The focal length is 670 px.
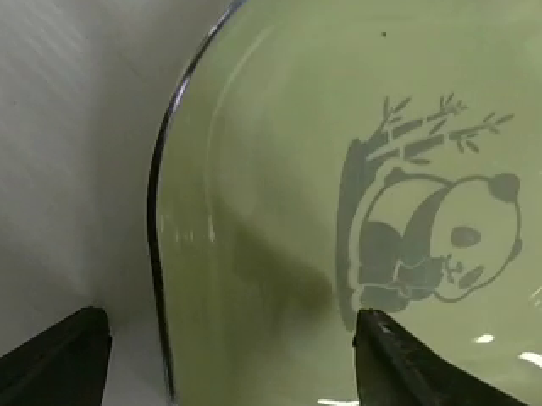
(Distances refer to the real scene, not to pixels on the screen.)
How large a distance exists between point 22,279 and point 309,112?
70 mm

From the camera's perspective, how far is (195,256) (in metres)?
0.141

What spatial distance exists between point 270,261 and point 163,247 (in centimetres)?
4.3

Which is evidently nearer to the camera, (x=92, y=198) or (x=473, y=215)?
(x=92, y=198)

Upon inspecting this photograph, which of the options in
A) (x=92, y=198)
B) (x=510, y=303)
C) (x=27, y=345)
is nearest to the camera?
(x=27, y=345)

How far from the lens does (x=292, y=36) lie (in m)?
0.133

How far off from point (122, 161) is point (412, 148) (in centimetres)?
6.4

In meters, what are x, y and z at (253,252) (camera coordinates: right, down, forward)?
(-0.004, 0.011, 0.151)

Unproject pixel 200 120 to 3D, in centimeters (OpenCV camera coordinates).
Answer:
(-1.4, -1.6, 12.8)

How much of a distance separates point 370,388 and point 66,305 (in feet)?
0.225

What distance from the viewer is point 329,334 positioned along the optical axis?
0.545 feet

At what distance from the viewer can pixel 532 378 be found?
186mm

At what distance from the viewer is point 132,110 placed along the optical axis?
0.132 m

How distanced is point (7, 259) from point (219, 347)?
0.052 meters

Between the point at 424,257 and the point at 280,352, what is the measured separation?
0.043m

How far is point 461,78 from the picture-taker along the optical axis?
14.7 centimetres

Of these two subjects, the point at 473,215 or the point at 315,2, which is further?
the point at 473,215

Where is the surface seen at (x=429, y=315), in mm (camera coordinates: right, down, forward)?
(41, 29, 172)

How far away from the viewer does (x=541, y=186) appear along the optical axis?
0.165 m

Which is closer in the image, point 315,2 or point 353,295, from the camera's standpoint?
point 315,2

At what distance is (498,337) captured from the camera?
0.181m

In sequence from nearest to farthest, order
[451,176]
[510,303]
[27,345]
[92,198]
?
[27,345], [92,198], [451,176], [510,303]

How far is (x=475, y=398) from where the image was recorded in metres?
0.091
